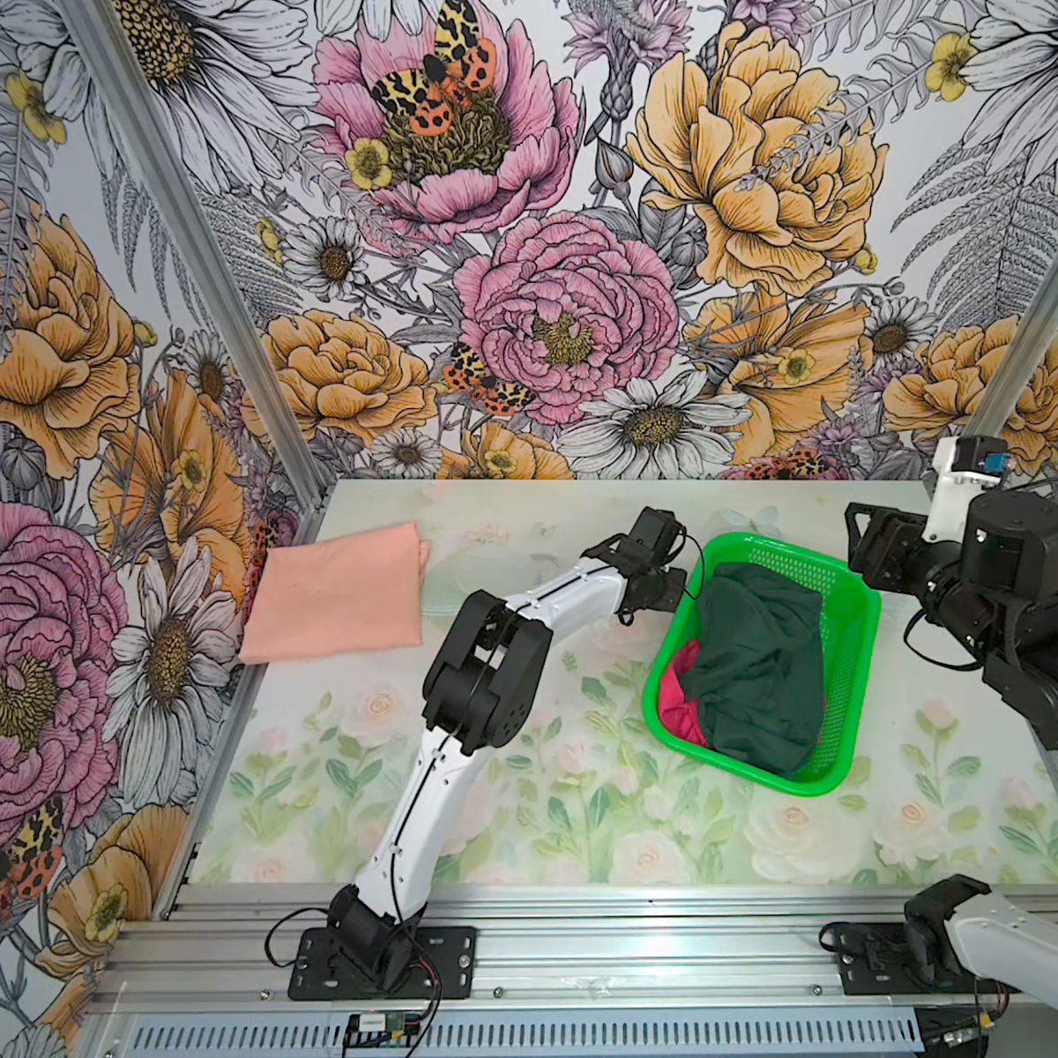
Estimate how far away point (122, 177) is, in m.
0.786
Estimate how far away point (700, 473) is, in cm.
127.0
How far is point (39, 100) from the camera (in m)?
0.668
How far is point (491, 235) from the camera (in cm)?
92.1
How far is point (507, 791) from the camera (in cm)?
88.7
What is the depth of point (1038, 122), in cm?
82.5
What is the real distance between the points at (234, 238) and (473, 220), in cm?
33.1
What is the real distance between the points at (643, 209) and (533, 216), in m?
0.147
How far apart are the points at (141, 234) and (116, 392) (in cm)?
20.8
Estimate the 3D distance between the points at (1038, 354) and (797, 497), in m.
0.431
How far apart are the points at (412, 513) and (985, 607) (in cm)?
97.6
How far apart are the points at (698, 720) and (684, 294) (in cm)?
61.1
